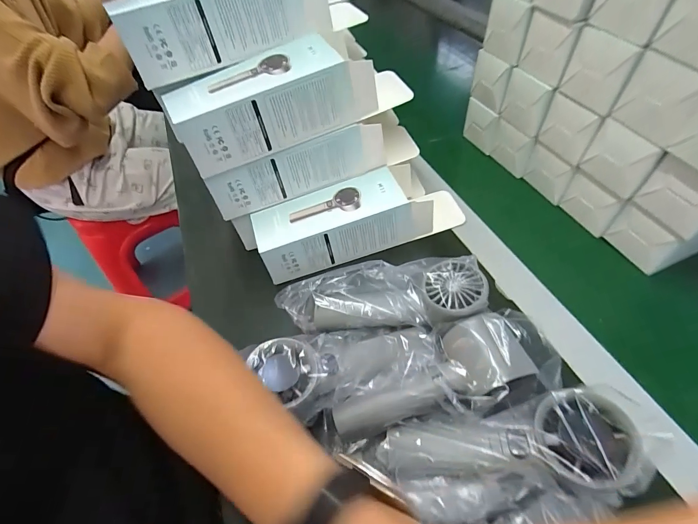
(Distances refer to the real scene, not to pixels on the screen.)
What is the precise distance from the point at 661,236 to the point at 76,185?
41.26 inches

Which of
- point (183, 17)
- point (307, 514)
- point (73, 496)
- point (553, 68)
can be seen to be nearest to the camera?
point (307, 514)

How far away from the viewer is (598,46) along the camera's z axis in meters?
0.330

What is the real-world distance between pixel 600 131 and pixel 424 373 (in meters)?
0.291

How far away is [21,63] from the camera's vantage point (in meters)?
0.573

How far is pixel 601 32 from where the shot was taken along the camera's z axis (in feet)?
1.062

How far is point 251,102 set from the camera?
1.013 feet

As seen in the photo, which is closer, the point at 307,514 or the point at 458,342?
the point at 307,514

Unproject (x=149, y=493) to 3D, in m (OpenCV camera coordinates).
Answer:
(-0.138, 0.160, 0.249)

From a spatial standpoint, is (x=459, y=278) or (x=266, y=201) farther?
(x=266, y=201)

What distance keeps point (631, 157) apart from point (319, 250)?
30.6cm

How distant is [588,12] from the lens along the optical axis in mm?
324

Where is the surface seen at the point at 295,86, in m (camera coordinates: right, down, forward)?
(-0.048, -0.156, 0.320)

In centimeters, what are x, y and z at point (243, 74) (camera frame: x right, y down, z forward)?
(-9.5, -16.8, 32.3)

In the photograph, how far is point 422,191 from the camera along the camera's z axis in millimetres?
457

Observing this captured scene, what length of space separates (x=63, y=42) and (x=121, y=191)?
328 mm

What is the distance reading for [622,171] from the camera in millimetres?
343

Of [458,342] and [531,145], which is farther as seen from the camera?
[531,145]

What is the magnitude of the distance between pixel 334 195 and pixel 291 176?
49 millimetres

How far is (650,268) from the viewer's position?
0.359 meters

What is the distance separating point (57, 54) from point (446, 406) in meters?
0.773

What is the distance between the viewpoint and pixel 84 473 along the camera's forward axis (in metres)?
0.237

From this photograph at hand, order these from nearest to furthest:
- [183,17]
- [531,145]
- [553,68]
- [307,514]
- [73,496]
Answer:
[307,514]
[73,496]
[183,17]
[553,68]
[531,145]
